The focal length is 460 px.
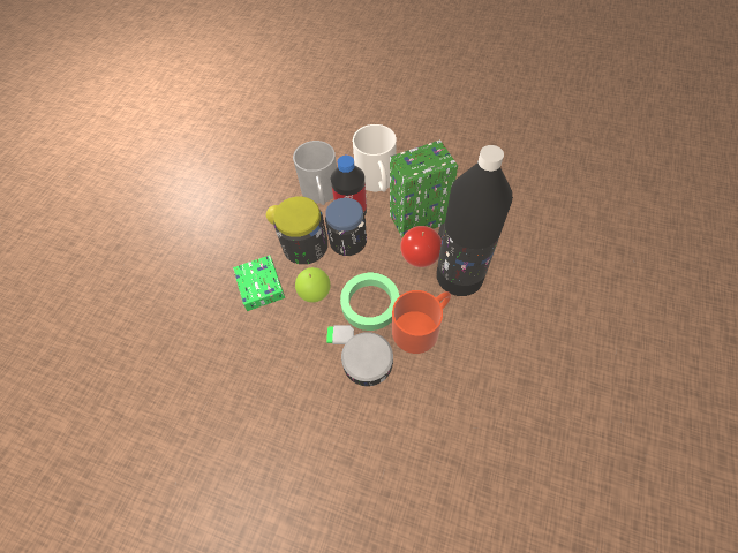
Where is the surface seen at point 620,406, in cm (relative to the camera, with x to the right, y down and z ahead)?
(39.9, 20.5, 72.7)

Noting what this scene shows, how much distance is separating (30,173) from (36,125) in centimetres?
16.4

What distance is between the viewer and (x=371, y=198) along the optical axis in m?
0.958

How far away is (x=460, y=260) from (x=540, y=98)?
59.2 cm

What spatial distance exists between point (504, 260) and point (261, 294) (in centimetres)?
45.6

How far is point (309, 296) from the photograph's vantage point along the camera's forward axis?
0.802 meters

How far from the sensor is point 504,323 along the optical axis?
2.645 feet

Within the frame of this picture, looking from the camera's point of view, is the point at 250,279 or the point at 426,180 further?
the point at 250,279

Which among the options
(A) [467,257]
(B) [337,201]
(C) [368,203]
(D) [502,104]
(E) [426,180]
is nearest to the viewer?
(A) [467,257]

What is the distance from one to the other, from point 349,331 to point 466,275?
0.723ft

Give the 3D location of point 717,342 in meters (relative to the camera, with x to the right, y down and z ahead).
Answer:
(0.587, 0.112, 0.773)

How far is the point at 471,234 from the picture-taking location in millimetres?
672

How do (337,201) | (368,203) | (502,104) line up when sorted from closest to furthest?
(337,201), (368,203), (502,104)

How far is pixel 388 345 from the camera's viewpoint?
2.484 feet

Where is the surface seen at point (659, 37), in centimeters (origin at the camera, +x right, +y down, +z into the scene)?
(75.1, -62.0, 119.0)

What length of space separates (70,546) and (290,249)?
55.1 centimetres

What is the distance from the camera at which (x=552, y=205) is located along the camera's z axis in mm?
931

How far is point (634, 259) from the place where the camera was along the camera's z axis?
0.860 meters

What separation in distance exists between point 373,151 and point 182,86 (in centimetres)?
55.8

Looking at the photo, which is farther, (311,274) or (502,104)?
(502,104)

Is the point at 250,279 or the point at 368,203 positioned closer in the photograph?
the point at 250,279

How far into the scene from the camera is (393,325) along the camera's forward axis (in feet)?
2.454

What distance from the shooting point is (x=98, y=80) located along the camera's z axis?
1192mm
